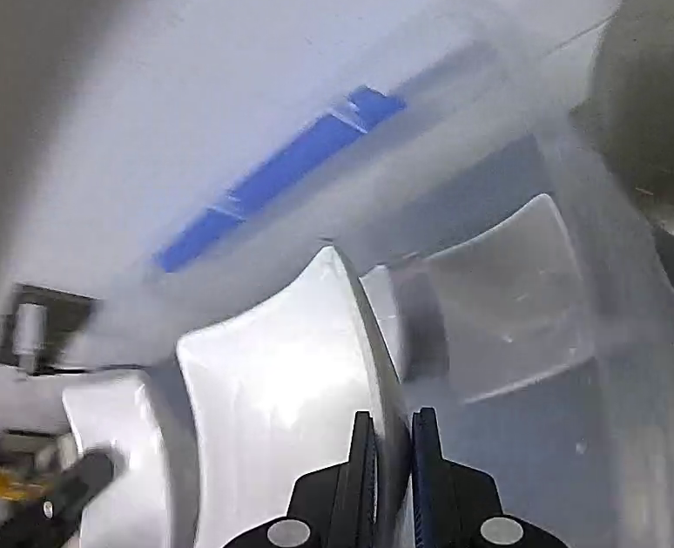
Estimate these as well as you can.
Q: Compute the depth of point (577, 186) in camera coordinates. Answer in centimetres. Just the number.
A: 26.8
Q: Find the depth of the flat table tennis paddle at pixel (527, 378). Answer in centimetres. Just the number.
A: Not in this picture
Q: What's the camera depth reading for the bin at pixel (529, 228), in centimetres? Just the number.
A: 28.6
